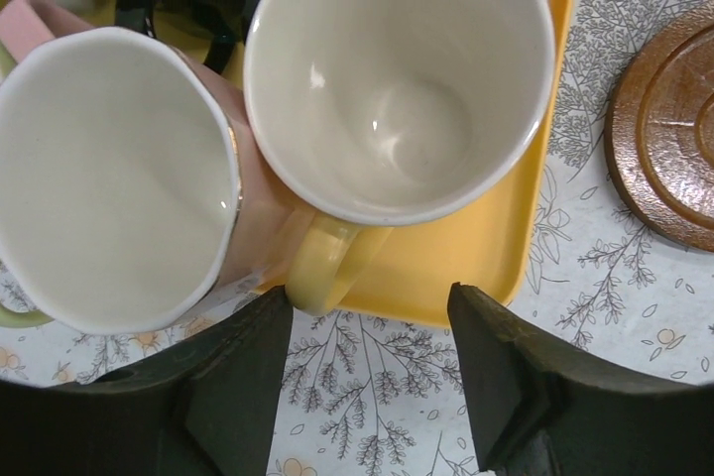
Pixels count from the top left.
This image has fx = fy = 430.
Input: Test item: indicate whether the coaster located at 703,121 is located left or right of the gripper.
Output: From what I can see, right.
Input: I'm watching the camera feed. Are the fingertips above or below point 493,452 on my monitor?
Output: In the photo, the fingertips are above point 493,452.
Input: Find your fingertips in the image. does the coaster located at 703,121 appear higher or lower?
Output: The coaster located at 703,121 is higher in the image.
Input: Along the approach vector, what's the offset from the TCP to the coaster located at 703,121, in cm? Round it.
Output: Approx. 8 cm.
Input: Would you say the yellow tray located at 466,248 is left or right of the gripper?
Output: Right for the yellow tray located at 466,248.
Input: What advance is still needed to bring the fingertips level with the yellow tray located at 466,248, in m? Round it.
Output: That'd be 0.05 m.
